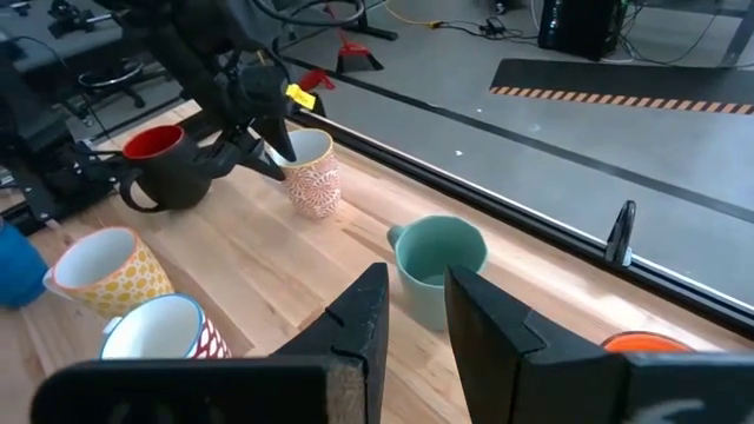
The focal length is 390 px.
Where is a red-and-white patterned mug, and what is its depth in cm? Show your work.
Pixel: (166, 330)
Opposite edges: (107, 326), (213, 326)
Apparent size = 213 - 107 = 106 px
True size ≈ 9.4 cm
Distance from the camera = focal length · true size / apparent size = 390 · 9.4 / 106 = 34.6 cm
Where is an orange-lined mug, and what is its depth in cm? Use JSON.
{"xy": [632, 340], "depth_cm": 28.0}
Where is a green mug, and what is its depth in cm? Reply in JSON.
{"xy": [438, 243], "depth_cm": 41.6}
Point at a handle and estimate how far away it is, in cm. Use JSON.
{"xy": [126, 181], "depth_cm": 53.8}
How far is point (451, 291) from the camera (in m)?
0.10
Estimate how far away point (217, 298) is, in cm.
47.5
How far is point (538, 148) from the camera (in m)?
1.94
